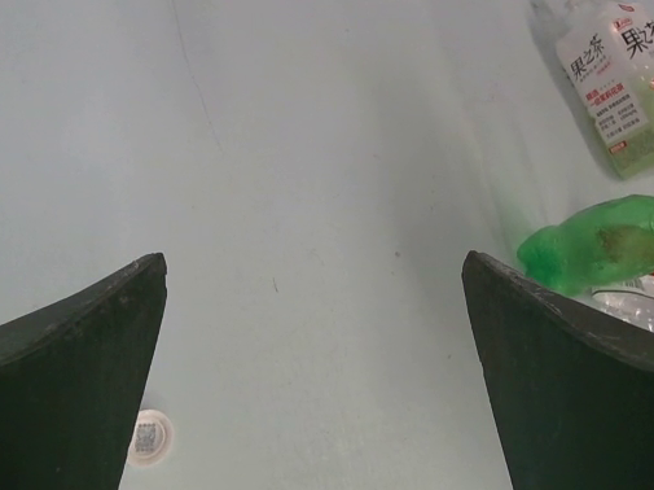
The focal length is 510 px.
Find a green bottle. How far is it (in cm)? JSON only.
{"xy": [619, 240], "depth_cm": 34.9}
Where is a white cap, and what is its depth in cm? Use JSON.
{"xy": [153, 437], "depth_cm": 29.6}
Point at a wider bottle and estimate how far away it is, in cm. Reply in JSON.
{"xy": [648, 113], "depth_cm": 48.2}
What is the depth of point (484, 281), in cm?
13.4
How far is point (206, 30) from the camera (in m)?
0.42
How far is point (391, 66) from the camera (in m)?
0.48
